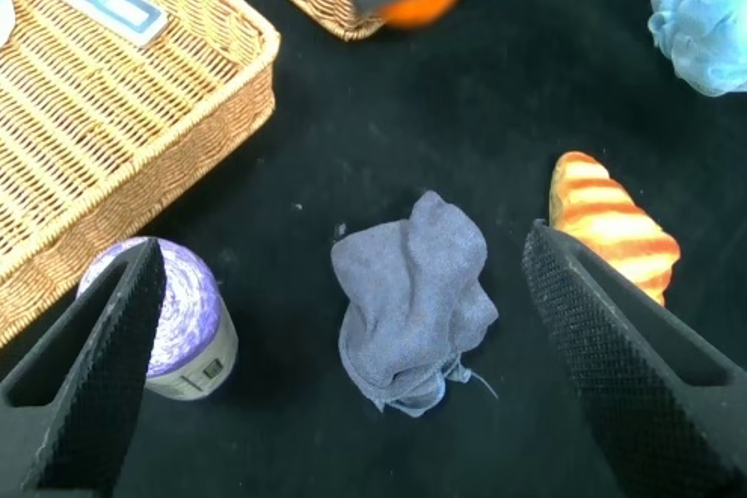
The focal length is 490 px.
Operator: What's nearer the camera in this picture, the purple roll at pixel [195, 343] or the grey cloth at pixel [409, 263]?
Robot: Should be the purple roll.
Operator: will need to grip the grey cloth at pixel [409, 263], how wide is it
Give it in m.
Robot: Best guess: 0.096 m.
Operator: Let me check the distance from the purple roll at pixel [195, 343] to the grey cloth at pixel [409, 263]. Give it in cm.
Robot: Around 14.1 cm, point to point.
